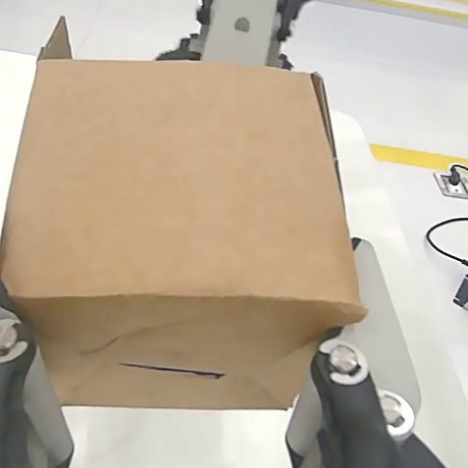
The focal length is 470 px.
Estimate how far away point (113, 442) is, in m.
0.30
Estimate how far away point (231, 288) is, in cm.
9.8
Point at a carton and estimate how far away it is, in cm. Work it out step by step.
Pixel: (174, 186)
Edges: (3, 231), (349, 239)
Span in the image = √((349 − 3)² + (239 − 231)²) = 346 px
Actual span ≈ 7.7 cm
Depth = focal length × actual span / span in the image = 470 × 7.7 / 346 = 10.5 cm
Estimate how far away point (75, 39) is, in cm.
195.0
